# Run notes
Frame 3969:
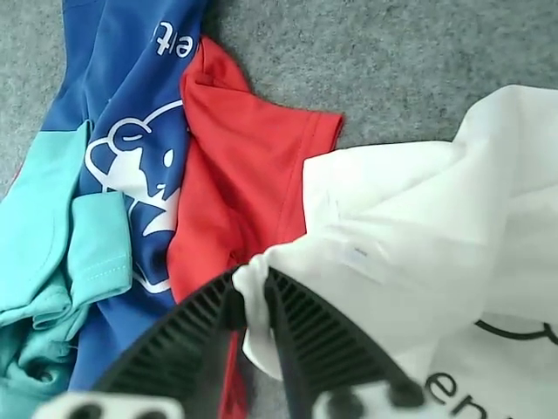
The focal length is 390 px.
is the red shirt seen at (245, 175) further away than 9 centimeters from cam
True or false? True.
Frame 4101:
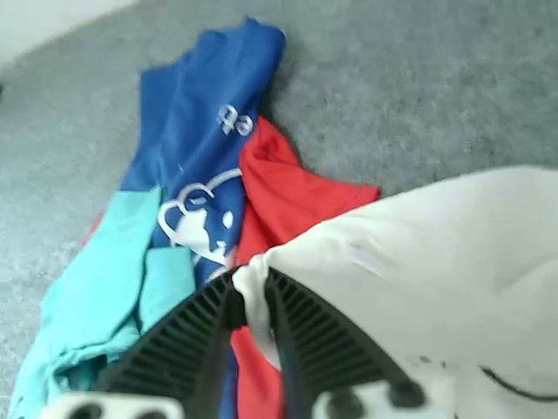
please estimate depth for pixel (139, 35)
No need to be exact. 43 centimeters.
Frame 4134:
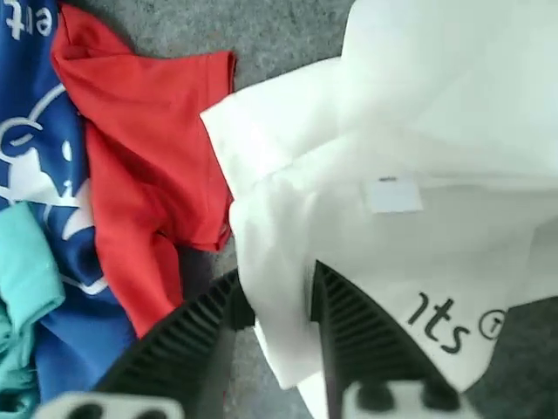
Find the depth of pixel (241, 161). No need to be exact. 19 centimeters.
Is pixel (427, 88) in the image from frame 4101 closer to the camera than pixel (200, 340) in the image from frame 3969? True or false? False.
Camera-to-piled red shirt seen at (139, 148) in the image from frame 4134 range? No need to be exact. 20 centimeters.
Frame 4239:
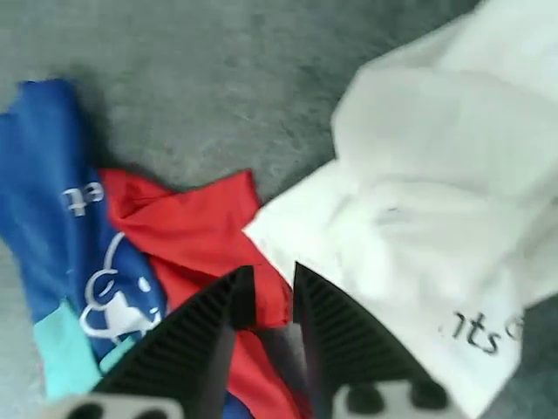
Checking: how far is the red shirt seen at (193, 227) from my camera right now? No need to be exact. 26 centimeters.
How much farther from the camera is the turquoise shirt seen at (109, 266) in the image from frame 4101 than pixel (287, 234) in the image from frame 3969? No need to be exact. 6 centimeters.
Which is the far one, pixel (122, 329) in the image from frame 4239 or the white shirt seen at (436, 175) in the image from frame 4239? Pixel (122, 329) in the image from frame 4239.
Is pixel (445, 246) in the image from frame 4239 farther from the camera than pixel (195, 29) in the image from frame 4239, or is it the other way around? Pixel (195, 29) in the image from frame 4239.
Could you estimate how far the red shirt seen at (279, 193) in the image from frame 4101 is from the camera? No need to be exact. 27 centimeters.
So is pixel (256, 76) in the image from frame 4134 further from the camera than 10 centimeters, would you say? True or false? True.
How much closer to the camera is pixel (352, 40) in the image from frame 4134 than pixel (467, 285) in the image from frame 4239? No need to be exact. 3 centimeters.
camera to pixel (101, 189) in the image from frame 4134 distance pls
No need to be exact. 20 centimeters.
